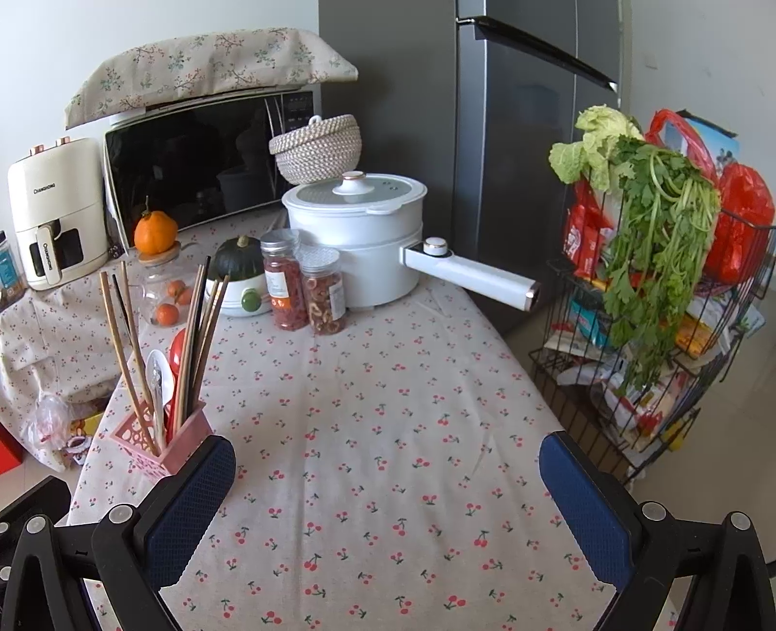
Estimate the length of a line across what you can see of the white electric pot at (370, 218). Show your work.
Real size ≈ 20.2 cm
Edges: (409, 291), (411, 178)
Size in pixels = sqrt((411 - 409)^2 + (291 - 178)^2) = 113 px
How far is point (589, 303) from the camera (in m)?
0.482
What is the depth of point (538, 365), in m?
0.643
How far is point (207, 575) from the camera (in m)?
0.236
